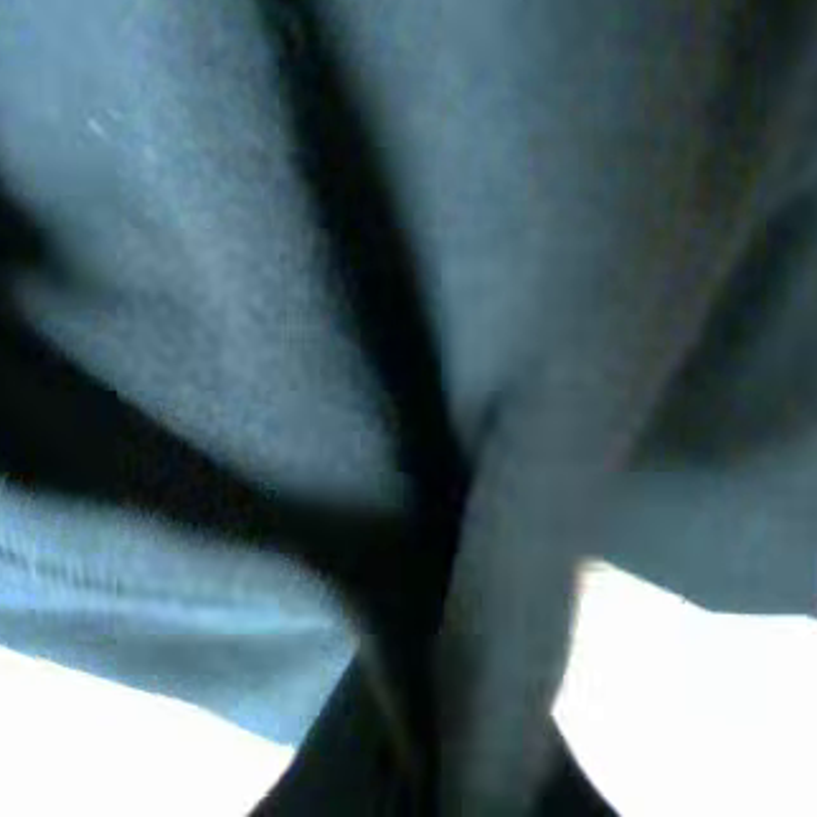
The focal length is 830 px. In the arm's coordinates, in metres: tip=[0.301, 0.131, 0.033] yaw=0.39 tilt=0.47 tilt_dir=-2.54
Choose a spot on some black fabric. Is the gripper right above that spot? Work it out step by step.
Black fabric: pixel (275, 270)
Where the gripper would land: (539, 487)
Error right in the image ≈ -0.045 m
Error up in the image ≈ 0.026 m
Image right, in the arm's axes = (cos(yaw), sin(yaw)) = (cos(0.39), sin(0.39)) = (0.925, 0.380)
Image up, in the arm's axes = (-sin(yaw), cos(yaw)) = (-0.380, 0.925)
Move = error right × image right + error up × image up = -0.045 × (0.925, 0.380) + 0.026 × (-0.380, 0.925) = (-0.052, 0.007) m
Goal = tip + move = (0.301, 0.131) + (-0.052, 0.007) = (0.249, 0.138) m
Distance to move = √((-0.052)² + 0.007²) = 0.052 m
Lined up (within 0.02 m)? 0.052 ≥ 0.02, so no
